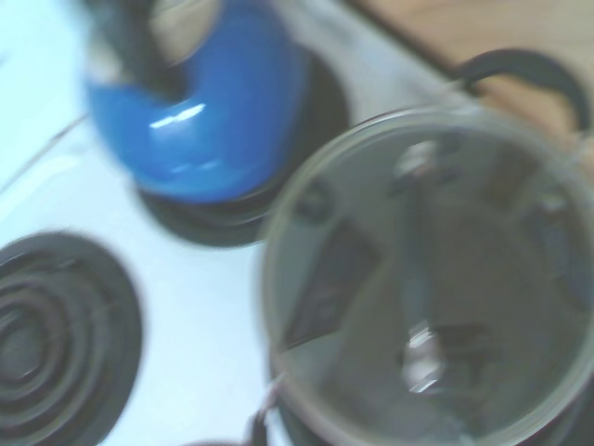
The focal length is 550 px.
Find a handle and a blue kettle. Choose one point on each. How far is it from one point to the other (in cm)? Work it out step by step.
Handle: at (147, 62), depth ≈ 29.6 cm
Blue kettle: at (197, 83), depth ≈ 32.8 cm
Offset across the image ≈ 2.0 cm
Depth offset = 32.8 - 29.6 = 3.2 cm
Straight-line distance = √(offset across the image² + depth offset²) = √(2.0² + 3.2²) = 3.8 cm
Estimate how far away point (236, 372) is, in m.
0.41
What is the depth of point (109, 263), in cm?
44.7
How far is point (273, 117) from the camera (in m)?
0.37
